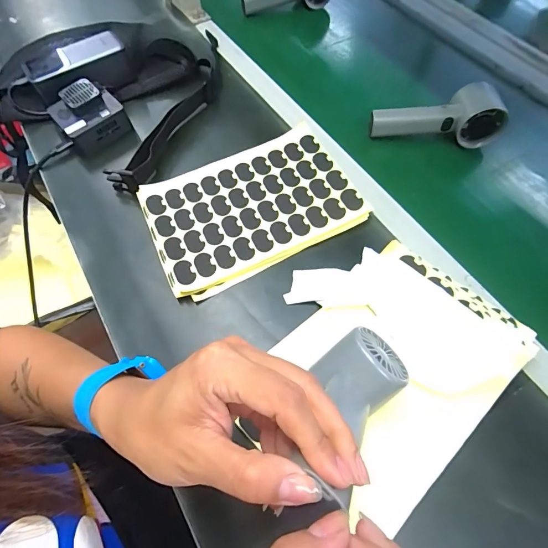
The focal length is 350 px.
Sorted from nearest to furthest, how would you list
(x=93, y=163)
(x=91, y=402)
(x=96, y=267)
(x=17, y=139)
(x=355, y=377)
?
(x=91, y=402) → (x=355, y=377) → (x=96, y=267) → (x=93, y=163) → (x=17, y=139)

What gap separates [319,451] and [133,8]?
2.665ft

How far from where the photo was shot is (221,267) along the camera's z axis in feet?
1.202

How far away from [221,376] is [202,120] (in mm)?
430

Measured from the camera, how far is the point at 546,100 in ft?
1.655

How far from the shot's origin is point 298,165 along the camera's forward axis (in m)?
0.421

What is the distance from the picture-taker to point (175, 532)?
307mm

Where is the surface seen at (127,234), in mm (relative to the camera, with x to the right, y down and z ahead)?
(-169, -45, 404)

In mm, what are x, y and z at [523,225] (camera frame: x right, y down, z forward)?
(307, -60, 432)

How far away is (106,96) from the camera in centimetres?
45.9

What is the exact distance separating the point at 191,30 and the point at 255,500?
2.162 ft

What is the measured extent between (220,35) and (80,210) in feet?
1.203

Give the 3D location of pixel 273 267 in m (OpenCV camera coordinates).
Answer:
(-0.001, -0.007, 0.372)

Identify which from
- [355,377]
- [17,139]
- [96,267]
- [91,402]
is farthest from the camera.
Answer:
[17,139]

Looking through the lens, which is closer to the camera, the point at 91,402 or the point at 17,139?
the point at 91,402

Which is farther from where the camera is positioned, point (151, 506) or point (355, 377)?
point (151, 506)

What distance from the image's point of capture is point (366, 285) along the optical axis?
0.341 meters

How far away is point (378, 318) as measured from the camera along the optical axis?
32.9cm

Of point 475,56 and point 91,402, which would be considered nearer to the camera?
point 91,402

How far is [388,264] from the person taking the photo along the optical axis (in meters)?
0.353

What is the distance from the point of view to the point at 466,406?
28.7 cm

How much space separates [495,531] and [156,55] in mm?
677

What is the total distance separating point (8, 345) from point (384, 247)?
1.144 feet
